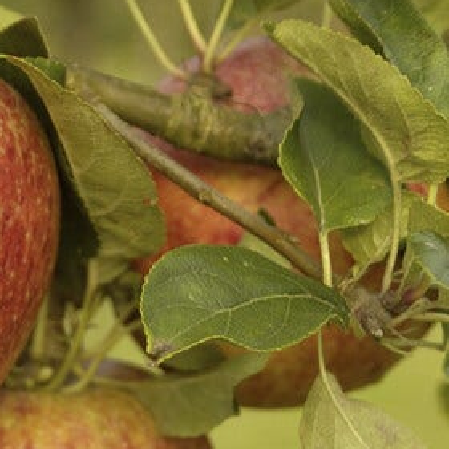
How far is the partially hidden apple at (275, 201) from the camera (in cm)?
120.2
